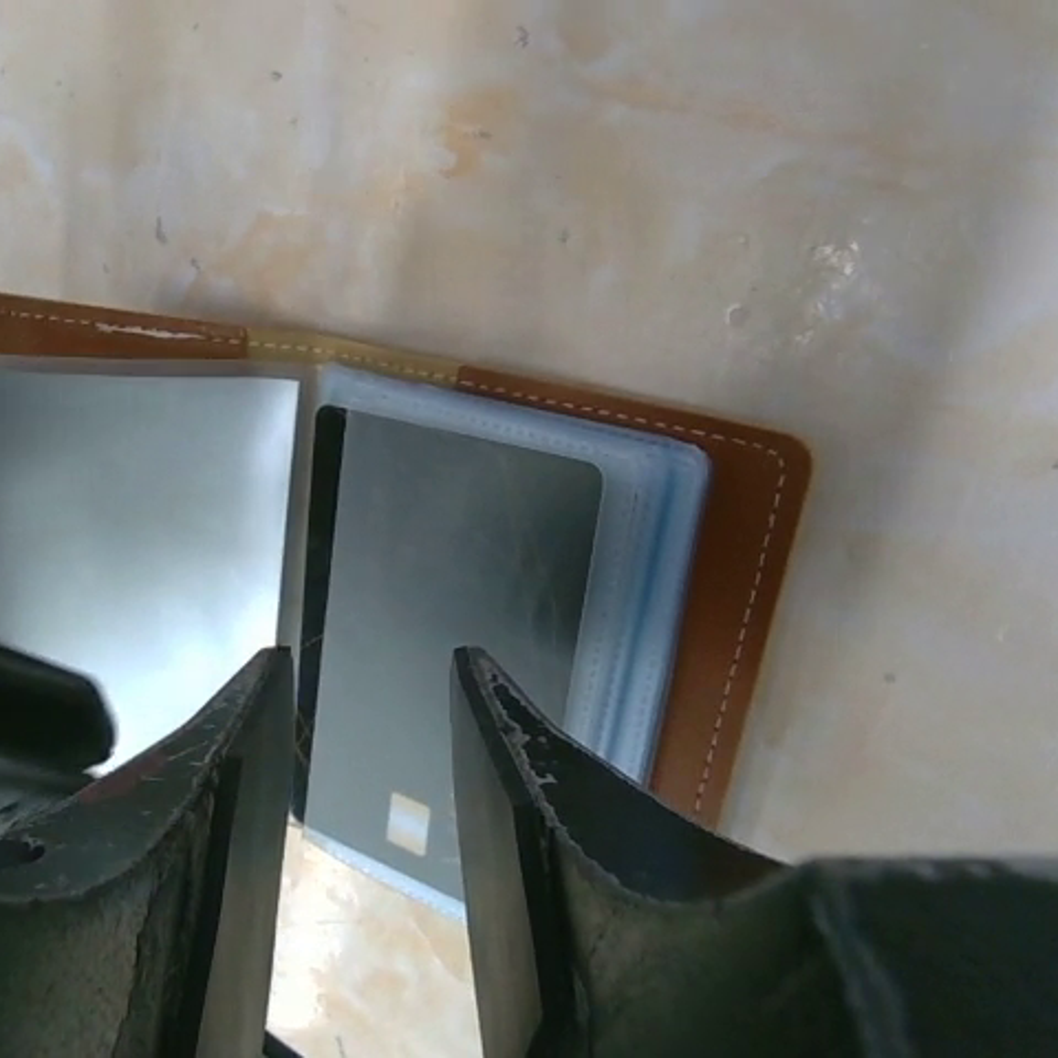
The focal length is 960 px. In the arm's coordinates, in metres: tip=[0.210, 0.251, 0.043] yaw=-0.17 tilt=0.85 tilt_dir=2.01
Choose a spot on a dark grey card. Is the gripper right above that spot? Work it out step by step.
Dark grey card: pixel (452, 516)
Going straight down, the gripper lands at: (435, 634)
Error right in the picture ≈ 0.003 m
Error up in the picture ≈ 0.022 m
Picture right, in the arm's axes = (cos(yaw), sin(yaw)) = (cos(-0.17), sin(-0.17)) = (0.986, -0.169)
Picture up, in the arm's axes = (-sin(yaw), cos(yaw)) = (0.169, 0.986)
Move = error right * picture right + error up * picture up = 0.003 * (0.986, -0.169) + 0.022 * (0.169, 0.986) = (0.007, 0.021) m
Target = tip + move = (0.210, 0.251) + (0.007, 0.021) = (0.217, 0.272) m
Distance to move = sqrt(0.007^2 + 0.021^2) = 0.022 m
Lined up (within 0.02 m)? 0.022 >= 0.02, so no
